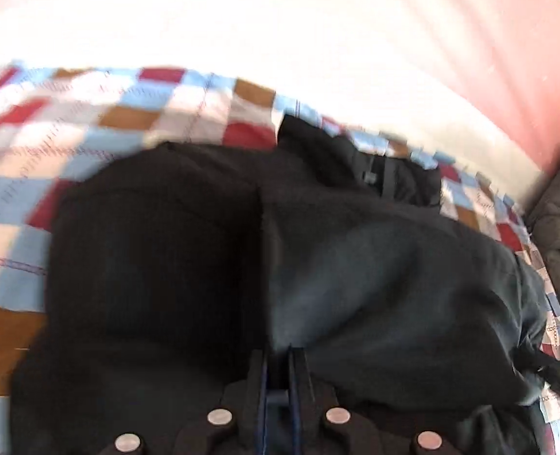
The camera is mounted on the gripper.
The spot at pixel column 228, row 286 lies at roughly 15.8 cm from the camera.
The spot at pixel column 445, row 413 has a depth from the camera of 14.2 cm.
In camera coordinates, the spot at pixel column 385, row 78 has a depth of 50.1 cm.
Comparing how far the spot at pixel column 486, row 102 and the spot at pixel column 86, row 450 are from the camera, the nearer is the spot at pixel column 86, row 450.
From the viewpoint of this photo, the spot at pixel column 84, row 165 is 26.0 cm away.
The depth at the spot at pixel column 400, row 85 is 50.9 cm.
